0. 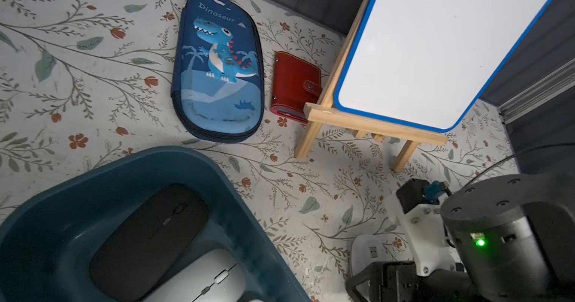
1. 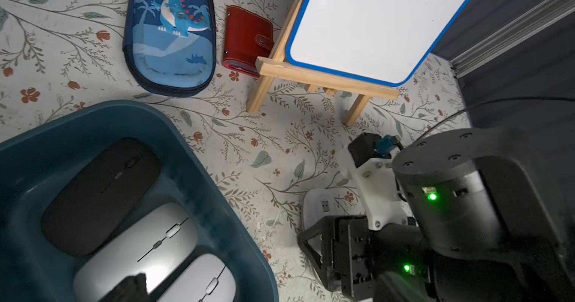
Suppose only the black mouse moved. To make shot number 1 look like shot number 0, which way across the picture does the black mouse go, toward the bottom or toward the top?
toward the bottom
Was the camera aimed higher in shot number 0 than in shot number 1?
yes
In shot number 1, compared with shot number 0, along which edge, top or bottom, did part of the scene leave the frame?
top
